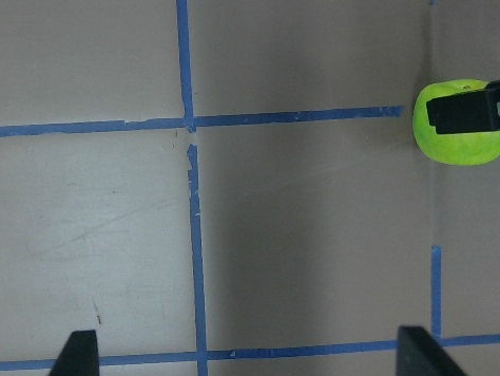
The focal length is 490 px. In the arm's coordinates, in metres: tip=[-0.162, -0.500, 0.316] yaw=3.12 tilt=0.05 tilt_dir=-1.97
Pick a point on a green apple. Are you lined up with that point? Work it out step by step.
Green apple: at (469, 149)
Going straight down, the gripper lands at: (216, 198)
Gap right in the picture ~ 0.210 m
Gap up in the picture ~ 0.048 m
Picture right, in the arm's axes = (cos(yaw), sin(yaw)) = (cos(3.12), sin(3.12)) = (-1.000, 0.022)
Picture up, in the arm's axes = (-sin(yaw), cos(yaw)) = (-0.022, -1.000)
Move = gap right * picture right + gap up * picture up = 0.210 * (-1.000, 0.022) + 0.048 * (-0.022, -1.000) = (-0.211, -0.043) m
New position = tip + move = (-0.162, -0.500) + (-0.211, -0.043) = (-0.373, -0.543) m
Distance to move = sqrt((-0.211)**2 + (-0.043)**2) = 0.215 m
Lined up (within 0.02 m)? 0.215 >= 0.02, so no
